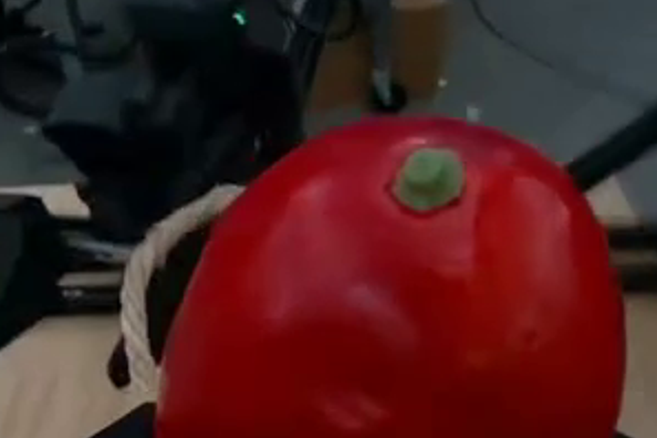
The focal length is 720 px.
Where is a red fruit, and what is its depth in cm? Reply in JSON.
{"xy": [394, 363], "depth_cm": 7.3}
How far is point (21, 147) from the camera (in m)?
2.309
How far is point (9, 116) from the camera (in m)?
2.427
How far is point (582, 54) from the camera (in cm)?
257.7
